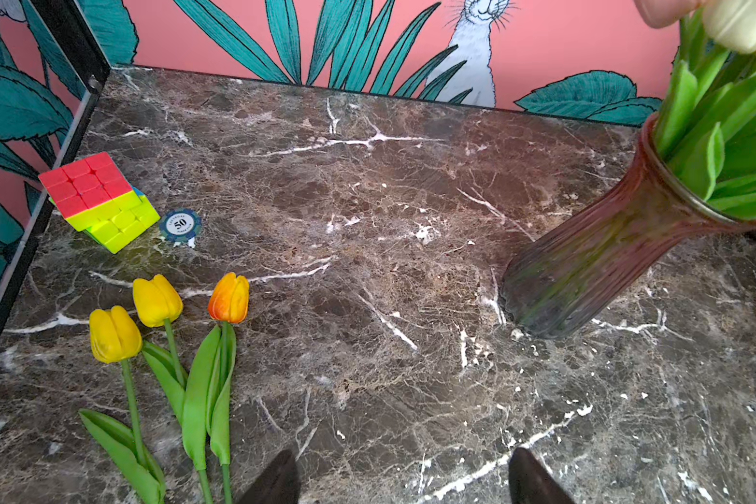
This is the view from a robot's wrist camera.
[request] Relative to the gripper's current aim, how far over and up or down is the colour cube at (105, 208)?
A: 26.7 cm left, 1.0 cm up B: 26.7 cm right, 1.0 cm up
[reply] A
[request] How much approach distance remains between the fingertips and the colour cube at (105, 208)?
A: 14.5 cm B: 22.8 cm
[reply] B
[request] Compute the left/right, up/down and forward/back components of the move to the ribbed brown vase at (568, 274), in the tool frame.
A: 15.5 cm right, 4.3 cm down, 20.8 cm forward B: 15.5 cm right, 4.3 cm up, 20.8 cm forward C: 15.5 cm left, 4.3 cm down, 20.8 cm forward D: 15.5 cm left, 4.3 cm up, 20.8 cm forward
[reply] A
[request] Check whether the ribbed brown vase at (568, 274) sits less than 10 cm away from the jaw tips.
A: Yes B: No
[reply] B
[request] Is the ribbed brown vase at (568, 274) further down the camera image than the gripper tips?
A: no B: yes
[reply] A
